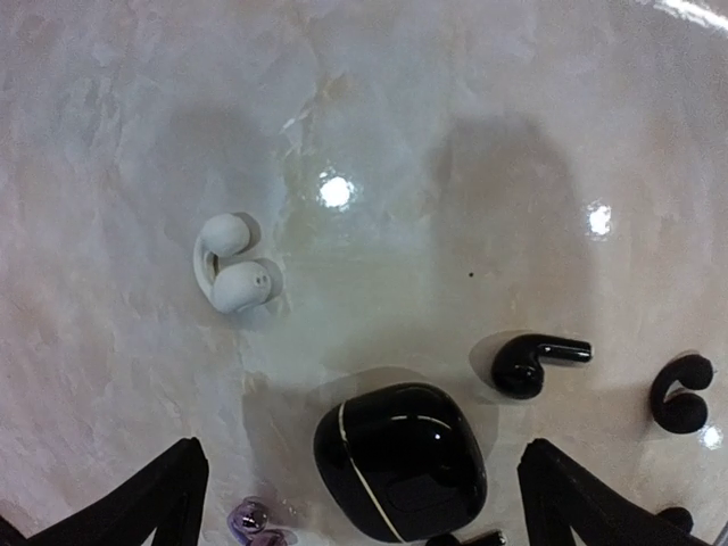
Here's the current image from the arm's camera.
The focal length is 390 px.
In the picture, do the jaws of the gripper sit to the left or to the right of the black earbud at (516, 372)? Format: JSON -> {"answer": "left"}
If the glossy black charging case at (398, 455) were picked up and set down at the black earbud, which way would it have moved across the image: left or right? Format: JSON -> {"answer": "right"}
